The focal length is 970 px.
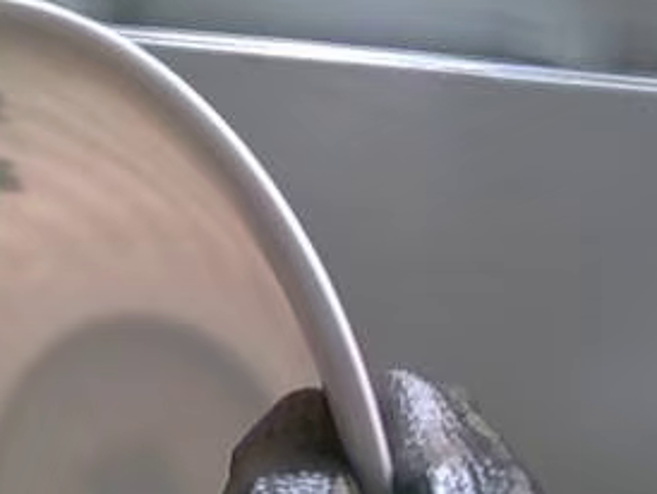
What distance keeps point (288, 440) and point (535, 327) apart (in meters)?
0.261

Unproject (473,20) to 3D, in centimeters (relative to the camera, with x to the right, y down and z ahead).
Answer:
(5.7, -8.8, 40.0)

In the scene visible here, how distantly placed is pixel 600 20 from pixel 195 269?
11.43 inches

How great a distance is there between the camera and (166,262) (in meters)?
0.141

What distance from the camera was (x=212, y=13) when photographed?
0.421m

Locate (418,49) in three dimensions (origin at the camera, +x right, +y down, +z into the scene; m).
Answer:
(0.035, -0.079, 0.405)

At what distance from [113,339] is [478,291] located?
7.80 inches

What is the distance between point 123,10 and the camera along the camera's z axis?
427mm

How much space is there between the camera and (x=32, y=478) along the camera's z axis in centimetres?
16.0

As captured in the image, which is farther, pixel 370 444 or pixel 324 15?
pixel 324 15

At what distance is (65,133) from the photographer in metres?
0.130

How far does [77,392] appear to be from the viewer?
0.156 meters

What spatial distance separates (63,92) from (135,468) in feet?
0.207

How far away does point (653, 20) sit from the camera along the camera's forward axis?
38.7cm

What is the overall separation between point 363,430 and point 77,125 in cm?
7.0

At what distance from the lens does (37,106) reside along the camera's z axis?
12.7 centimetres

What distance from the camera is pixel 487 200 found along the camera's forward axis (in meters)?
0.326

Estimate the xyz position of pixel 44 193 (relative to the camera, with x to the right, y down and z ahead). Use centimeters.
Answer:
(-4.1, -0.8, 14.1)

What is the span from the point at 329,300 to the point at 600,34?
1.100ft
